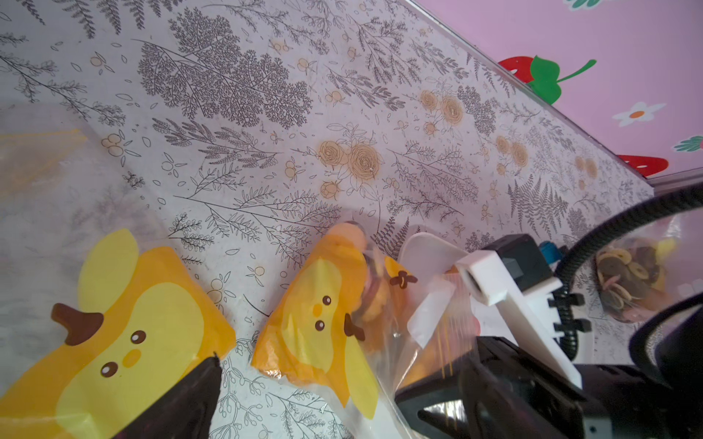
Should the hand be moved left or right to match up with the ziploc bag at 323,334?
A: left B: right
A
remaining end effector advance to the ziploc bag at 323,334?
A: 7 centimetres B: 4 centimetres
A
